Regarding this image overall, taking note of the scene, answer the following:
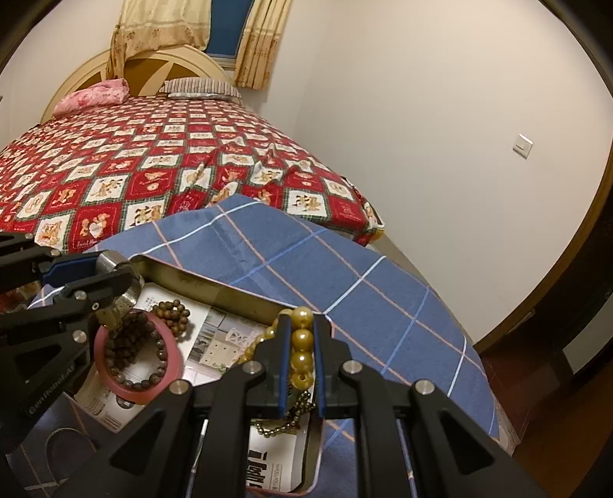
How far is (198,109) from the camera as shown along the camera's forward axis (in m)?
1.05

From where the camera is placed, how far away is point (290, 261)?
11.79 inches

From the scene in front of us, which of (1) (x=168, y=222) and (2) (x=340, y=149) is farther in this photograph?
(2) (x=340, y=149)

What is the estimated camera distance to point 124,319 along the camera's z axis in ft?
0.47

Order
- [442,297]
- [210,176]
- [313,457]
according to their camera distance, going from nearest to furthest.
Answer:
[313,457]
[210,176]
[442,297]

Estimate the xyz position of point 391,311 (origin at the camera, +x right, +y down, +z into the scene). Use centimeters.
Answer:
(11.2, 8.0, 28.7)

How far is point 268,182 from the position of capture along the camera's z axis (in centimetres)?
43.7

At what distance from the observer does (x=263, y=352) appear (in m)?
0.09

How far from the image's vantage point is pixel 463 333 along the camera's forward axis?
1060 mm

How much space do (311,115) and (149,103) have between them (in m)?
1.46

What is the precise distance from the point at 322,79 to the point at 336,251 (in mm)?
2178

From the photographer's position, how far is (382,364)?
0.22 m

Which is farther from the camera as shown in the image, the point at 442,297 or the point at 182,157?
the point at 442,297

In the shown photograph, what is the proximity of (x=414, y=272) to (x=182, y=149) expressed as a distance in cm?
135.2

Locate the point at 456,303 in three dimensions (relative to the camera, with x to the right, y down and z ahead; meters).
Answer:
(0.845, 0.291, 1.113)

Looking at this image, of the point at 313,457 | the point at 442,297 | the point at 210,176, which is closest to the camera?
the point at 313,457

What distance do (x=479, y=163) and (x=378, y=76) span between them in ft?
3.15

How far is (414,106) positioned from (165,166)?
1.40 meters

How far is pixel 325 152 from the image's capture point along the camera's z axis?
1.95 metres

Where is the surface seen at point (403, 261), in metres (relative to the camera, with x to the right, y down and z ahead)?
(0.617, 0.072, 1.419)

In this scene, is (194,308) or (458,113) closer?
(194,308)

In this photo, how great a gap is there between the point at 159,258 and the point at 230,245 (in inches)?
3.59

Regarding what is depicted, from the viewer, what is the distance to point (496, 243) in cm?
89.0
